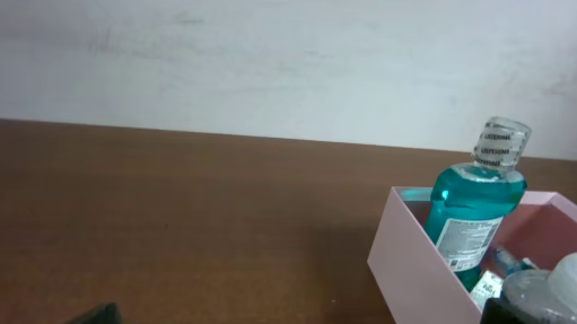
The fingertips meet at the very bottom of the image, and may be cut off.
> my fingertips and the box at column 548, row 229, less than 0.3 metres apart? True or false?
False.
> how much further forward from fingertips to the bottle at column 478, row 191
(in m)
0.181 metres.
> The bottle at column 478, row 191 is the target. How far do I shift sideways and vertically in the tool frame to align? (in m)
Right by 0.133 metres / down by 0.052 metres.
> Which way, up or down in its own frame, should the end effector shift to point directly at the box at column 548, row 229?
Down.
